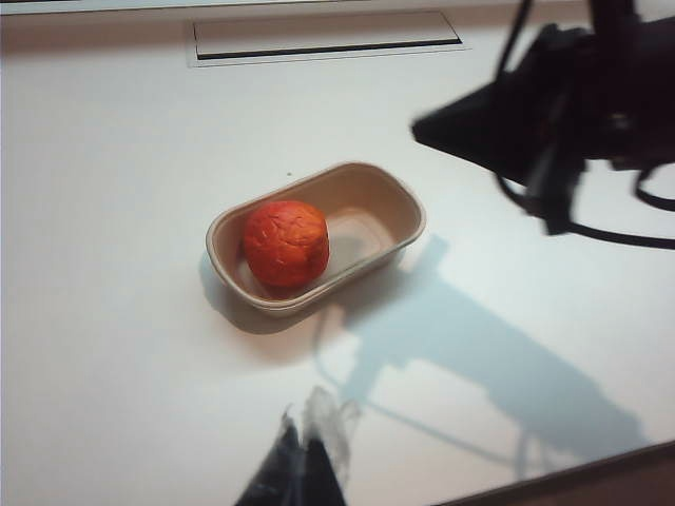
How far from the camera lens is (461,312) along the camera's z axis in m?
0.425

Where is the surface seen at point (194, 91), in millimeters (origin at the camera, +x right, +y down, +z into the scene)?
(-188, -202, 595)

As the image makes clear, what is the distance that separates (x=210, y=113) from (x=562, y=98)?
452mm

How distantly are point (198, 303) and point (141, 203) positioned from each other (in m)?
0.135

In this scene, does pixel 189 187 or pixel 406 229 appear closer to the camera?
pixel 406 229

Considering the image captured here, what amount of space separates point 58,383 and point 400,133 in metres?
0.426

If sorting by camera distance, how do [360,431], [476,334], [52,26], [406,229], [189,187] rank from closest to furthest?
[360,431], [476,334], [406,229], [189,187], [52,26]

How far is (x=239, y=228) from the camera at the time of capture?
0.422m

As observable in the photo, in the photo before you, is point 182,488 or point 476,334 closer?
point 182,488

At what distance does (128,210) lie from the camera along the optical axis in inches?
18.55

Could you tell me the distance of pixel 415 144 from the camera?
0.560 metres

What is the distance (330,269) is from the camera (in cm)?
44.3

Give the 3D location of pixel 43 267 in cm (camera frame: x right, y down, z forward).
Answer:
(-26.7, 1.1, 42.5)

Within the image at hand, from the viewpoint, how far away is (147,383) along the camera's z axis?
368mm

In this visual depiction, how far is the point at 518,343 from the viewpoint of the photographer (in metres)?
0.411

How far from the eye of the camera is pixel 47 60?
0.613 m

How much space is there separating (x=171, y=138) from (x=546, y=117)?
43.6 centimetres

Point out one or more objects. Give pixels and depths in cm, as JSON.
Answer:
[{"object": "paper lunchbox", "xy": [406, 216], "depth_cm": 44.8}]
